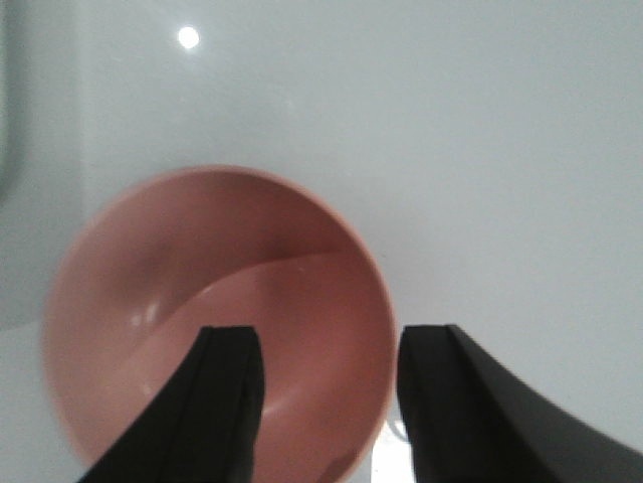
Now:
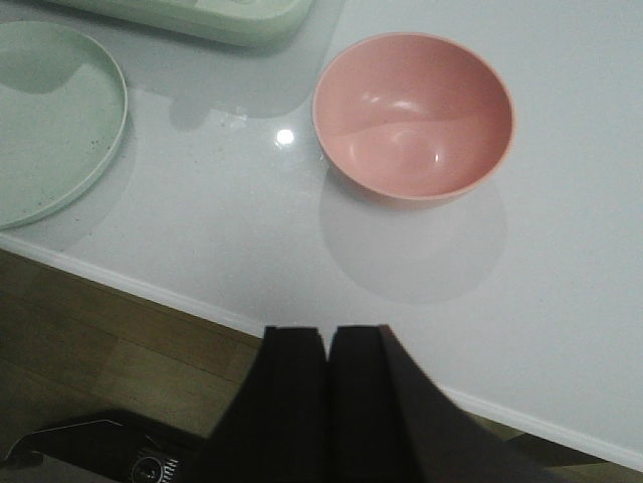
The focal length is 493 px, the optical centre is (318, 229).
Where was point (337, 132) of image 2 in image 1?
[124, 345]
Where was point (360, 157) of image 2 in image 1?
hidden
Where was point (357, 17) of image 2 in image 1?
[105, 86]
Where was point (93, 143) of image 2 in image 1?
out of view
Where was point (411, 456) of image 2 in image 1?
on the gripper
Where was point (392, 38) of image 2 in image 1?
[137, 197]
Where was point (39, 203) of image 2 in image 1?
out of view
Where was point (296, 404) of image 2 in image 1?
on the gripper
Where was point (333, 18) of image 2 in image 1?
[67, 102]
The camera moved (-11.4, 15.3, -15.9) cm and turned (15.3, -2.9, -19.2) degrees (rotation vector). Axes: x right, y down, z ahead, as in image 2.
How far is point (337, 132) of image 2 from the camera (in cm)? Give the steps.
Same point in image 1: (124, 345)
Lens distortion: small
With the camera's turn undone = (124, 345) rotated by (-15.3, 2.9, 19.2) degrees = (85, 415)
Parallax in y = 415 - 132 = 283 px
Pixels from centre = 415 - 229 = 186 px
Depth = (focal length * move down - pixels from centre * move ahead) / parallax = (493 * 15.3 - 186 * (-15.9)) / 283 = (7542.9 - (-2957.4)) / 283 = 10500.3 / 283 = 37.1 cm
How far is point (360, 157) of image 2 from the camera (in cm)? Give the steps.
Same point in image 1: hidden, so can't triangulate
Depth: about 36.5 cm
